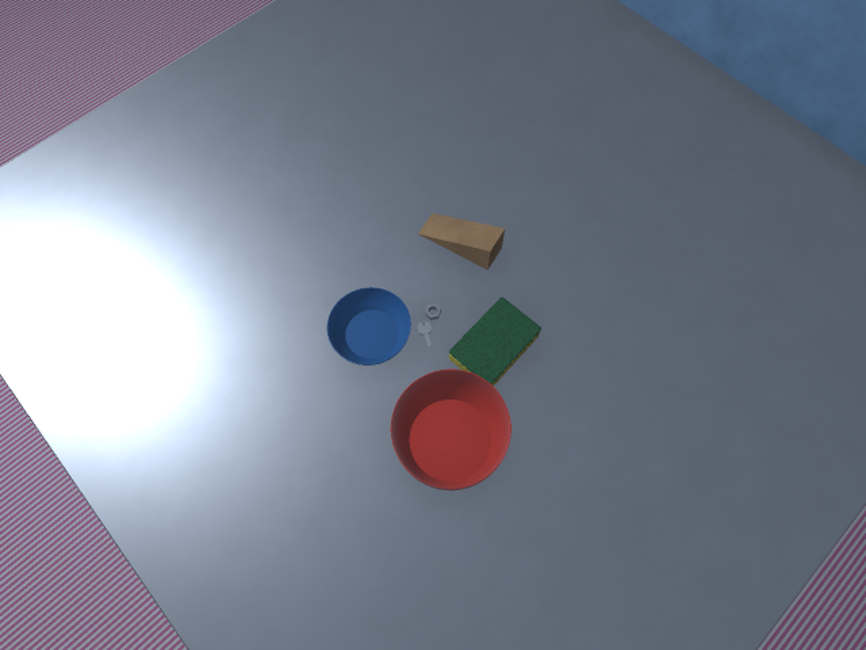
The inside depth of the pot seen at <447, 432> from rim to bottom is 71 millimeters.
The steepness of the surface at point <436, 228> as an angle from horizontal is 24°.
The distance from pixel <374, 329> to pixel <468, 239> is 184 millimeters.
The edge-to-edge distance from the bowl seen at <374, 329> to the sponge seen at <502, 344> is 56 millimeters.
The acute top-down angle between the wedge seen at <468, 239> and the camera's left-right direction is 31°.
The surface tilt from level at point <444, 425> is 0°.
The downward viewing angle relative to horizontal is 67°.
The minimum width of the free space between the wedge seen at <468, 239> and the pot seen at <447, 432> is 182 millimeters.
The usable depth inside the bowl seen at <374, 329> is 31 millimeters.
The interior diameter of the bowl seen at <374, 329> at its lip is 109 millimeters.
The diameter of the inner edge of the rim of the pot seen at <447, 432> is 139 millimeters.
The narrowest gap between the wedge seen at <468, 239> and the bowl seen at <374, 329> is 117 millimeters.
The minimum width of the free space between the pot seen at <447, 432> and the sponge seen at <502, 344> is 14 millimeters.
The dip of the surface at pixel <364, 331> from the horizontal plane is 0°.
